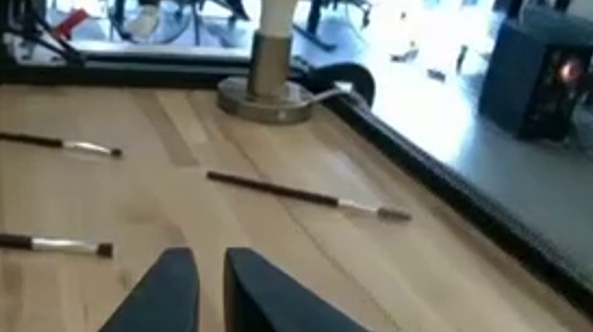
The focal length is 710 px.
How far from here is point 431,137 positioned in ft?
11.368

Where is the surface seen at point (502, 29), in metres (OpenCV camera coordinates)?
(0.996, -0.684, 3.787)

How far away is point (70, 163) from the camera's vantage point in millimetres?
543

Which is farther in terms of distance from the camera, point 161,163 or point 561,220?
point 561,220

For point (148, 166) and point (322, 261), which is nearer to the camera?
point (322, 261)

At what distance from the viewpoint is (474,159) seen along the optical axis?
330.0 centimetres

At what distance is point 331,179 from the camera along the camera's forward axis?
0.610 m

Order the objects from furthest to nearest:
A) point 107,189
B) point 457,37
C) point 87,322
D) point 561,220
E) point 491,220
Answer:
point 457,37, point 561,220, point 491,220, point 107,189, point 87,322

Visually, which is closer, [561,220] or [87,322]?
[87,322]

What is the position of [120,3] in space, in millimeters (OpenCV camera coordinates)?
(-1045, -968, 4077)

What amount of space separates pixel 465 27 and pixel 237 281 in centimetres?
514.4

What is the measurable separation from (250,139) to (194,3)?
3967 millimetres

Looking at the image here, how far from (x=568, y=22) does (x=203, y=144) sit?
3.454 metres

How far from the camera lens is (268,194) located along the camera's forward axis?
22.01 inches

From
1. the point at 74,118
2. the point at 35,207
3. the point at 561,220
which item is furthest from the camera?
the point at 561,220

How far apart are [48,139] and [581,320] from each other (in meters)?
0.410

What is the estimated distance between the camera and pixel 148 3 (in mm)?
4071

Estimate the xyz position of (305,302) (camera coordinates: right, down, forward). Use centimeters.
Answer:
(0.1, 1.6, 8.7)

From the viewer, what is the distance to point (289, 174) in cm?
60.4

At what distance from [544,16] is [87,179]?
366.5cm

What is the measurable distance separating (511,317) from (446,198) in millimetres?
162

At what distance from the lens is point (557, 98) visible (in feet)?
11.844

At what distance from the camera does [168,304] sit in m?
0.082
